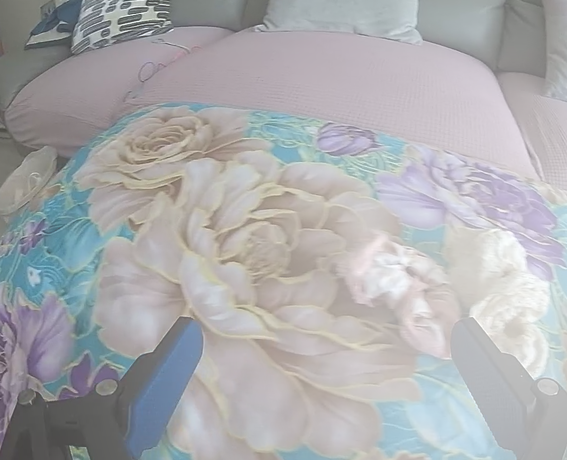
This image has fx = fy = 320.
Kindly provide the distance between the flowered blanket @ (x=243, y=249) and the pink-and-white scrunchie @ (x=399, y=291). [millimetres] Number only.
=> 126
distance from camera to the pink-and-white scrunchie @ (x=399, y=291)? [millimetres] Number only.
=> 190
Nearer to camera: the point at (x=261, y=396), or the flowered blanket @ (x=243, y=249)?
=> point at (x=261, y=396)
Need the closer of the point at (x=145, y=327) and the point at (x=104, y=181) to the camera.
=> point at (x=145, y=327)
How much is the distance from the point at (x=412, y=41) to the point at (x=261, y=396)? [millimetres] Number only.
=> 749
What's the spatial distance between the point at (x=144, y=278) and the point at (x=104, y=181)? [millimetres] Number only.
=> 155
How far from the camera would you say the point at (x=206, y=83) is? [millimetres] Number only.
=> 500
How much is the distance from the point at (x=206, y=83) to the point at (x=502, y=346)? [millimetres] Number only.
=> 548
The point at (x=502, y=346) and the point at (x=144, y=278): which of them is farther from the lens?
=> point at (x=144, y=278)
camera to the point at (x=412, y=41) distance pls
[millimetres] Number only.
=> 600
